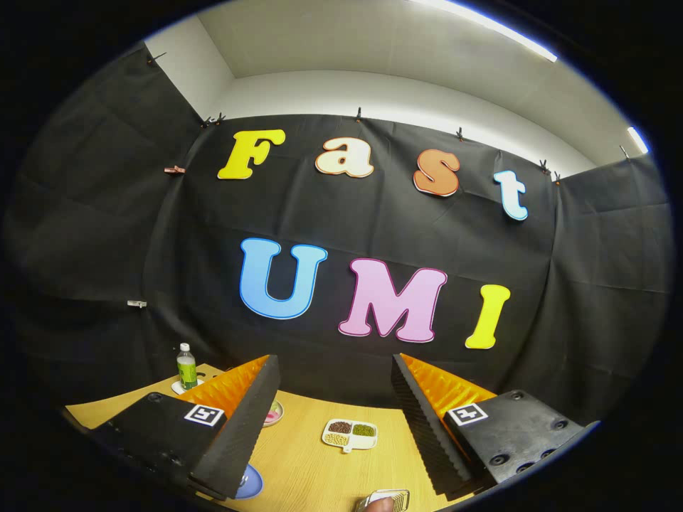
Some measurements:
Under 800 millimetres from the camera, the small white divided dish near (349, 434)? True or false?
true
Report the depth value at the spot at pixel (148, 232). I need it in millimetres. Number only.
819
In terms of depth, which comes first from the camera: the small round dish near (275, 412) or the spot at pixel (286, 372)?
small round dish near (275, 412)
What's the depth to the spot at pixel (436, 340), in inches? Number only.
30.9
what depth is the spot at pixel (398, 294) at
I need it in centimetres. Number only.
81.2
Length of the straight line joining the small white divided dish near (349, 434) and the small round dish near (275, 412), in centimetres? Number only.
25.1
